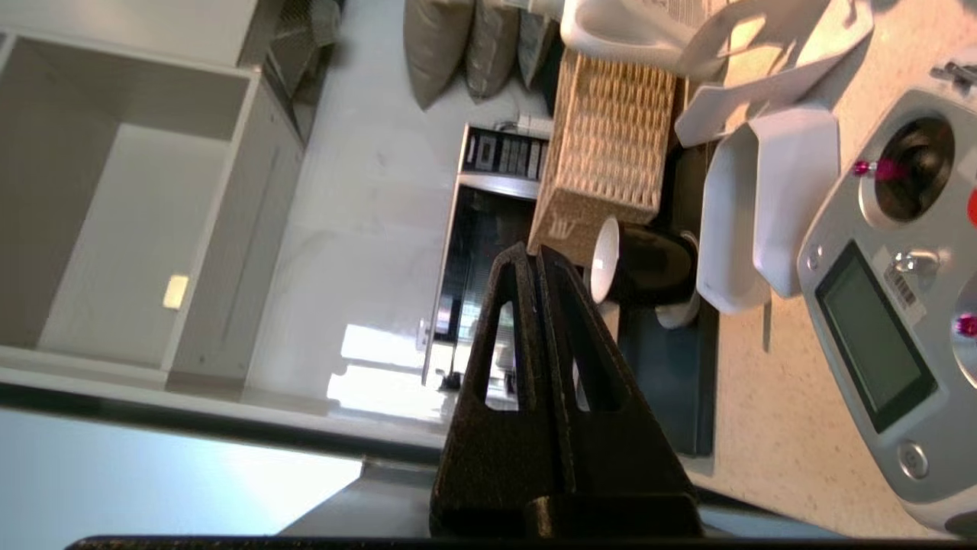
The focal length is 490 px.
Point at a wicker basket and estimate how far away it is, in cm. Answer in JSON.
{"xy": [608, 143], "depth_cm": 65.1}
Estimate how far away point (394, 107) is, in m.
1.582
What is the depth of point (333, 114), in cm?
154.9
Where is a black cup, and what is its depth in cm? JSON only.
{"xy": [643, 266], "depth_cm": 50.6}
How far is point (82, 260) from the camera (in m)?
1.331
